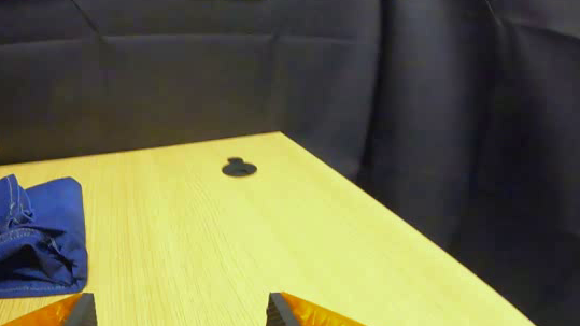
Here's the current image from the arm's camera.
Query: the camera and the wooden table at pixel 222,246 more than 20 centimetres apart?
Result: Yes
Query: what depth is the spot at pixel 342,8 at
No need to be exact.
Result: 63 centimetres
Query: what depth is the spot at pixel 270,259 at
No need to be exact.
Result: 34 centimetres
